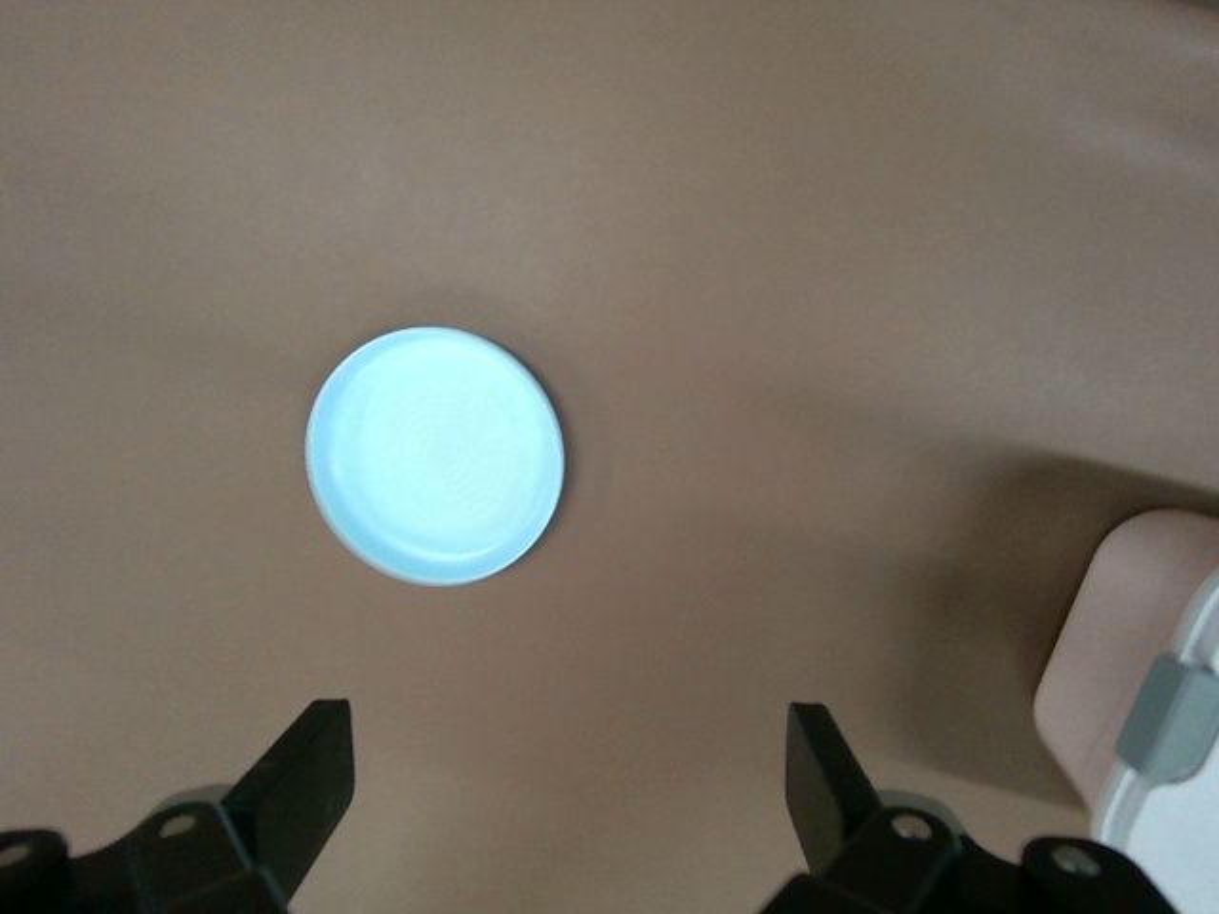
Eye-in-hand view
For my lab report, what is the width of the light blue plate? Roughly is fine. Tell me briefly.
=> 19 cm, roughly.
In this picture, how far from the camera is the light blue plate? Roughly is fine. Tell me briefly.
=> Maybe 54 cm.
